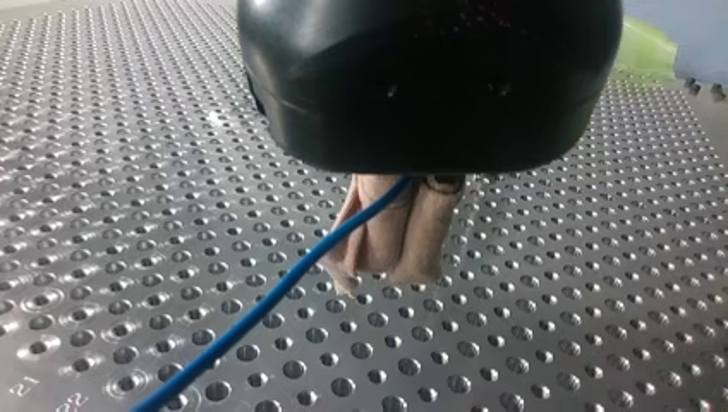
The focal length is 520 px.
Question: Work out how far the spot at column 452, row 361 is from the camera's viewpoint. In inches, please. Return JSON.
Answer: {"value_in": 8.2}

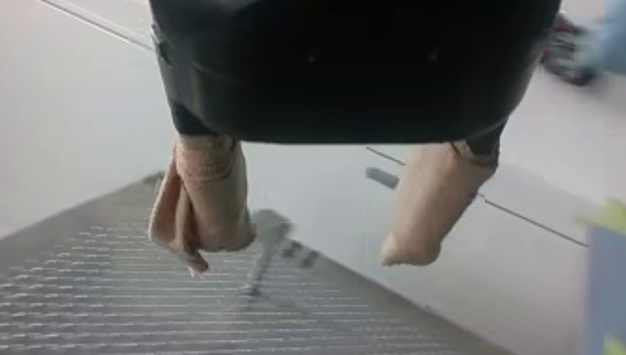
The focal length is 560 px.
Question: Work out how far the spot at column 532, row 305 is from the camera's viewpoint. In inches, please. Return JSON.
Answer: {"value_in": 46.3}

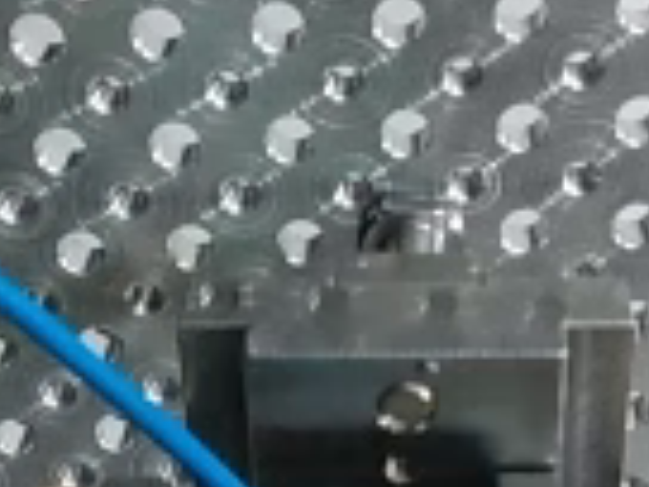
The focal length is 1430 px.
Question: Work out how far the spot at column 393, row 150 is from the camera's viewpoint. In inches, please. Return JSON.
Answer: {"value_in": 9.8}

